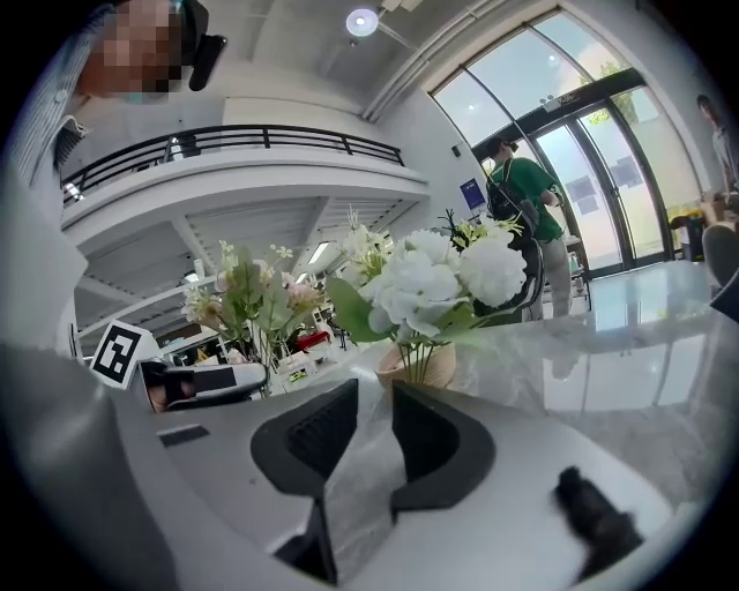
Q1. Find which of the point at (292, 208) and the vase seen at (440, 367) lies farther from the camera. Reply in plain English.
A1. The point at (292, 208).

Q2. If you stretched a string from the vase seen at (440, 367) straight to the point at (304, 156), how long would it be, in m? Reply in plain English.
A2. The distance is about 2.48 metres.

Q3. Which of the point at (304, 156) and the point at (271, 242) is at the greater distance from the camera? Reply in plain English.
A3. The point at (271, 242) is the farther one.

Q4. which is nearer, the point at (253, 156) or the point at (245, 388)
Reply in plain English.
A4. The point at (245, 388).

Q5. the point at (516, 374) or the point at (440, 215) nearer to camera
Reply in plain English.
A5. the point at (516, 374)

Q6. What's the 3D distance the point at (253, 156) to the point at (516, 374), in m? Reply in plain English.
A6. 2.53 metres or so.

